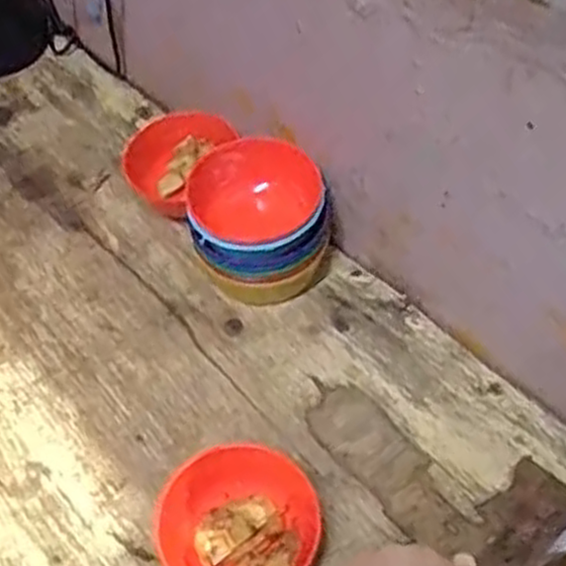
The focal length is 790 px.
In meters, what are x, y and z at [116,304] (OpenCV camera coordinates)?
(-0.150, 0.019, 0.704)

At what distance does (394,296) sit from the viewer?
0.689 metres

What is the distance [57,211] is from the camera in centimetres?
78.8

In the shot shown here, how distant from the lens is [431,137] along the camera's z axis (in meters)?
0.532

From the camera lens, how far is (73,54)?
911 mm

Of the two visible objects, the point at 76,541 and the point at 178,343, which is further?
the point at 178,343

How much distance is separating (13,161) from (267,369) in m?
0.379

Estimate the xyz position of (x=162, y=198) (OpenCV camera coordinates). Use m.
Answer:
(-0.115, -0.081, 0.754)

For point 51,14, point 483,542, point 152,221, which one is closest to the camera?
point 483,542

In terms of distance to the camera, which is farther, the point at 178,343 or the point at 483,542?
the point at 178,343

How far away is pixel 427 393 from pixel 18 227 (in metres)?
0.424

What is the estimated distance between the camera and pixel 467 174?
530 mm

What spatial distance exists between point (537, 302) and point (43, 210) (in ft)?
1.601

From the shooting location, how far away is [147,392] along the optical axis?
651 millimetres

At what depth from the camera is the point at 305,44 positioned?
59.0 centimetres

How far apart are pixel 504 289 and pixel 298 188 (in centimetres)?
20.7

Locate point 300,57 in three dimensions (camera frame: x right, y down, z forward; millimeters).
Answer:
(13, -173, 610)

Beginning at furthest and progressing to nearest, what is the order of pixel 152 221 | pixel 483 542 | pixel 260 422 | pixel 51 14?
pixel 51 14 → pixel 152 221 → pixel 260 422 → pixel 483 542

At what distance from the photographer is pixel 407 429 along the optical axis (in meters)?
0.621

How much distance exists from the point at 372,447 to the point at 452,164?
228 mm

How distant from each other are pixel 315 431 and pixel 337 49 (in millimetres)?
291

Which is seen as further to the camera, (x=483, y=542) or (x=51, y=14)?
(x=51, y=14)

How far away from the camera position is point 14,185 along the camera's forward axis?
2.635 ft
